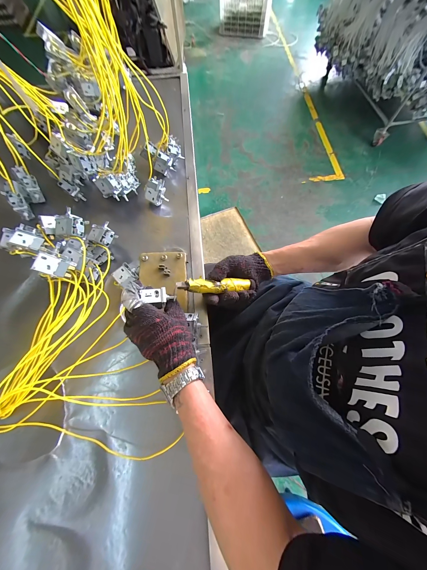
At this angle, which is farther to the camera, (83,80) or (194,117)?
(194,117)

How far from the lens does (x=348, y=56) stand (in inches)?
47.08

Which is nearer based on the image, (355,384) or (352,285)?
(355,384)

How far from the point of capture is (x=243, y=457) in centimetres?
23.7

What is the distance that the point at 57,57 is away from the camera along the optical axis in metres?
0.521

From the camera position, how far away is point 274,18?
5.547ft

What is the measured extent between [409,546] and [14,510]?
0.483 m

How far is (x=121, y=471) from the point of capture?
31.4 centimetres

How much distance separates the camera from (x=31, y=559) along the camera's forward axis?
0.282 meters

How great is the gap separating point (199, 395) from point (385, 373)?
202mm

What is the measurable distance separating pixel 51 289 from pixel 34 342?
0.302ft

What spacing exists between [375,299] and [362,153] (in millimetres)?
1803

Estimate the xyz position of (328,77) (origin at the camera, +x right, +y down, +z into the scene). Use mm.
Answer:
(881, -1585, 1543)

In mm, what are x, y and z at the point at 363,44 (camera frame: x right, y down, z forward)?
(892, -1426, 1200)

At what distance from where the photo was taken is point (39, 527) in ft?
0.967

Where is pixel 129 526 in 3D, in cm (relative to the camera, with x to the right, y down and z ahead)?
(-12.0, 34.6, 29.0)

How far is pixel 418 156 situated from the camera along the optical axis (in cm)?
139.0

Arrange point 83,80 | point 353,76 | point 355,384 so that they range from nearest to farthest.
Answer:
point 355,384, point 83,80, point 353,76

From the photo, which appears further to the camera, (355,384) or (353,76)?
(353,76)

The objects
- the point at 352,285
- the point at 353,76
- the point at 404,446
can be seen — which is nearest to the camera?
the point at 404,446

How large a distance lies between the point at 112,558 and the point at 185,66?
2543mm

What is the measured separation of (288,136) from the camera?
1.442 m

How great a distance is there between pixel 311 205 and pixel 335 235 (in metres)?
1.174
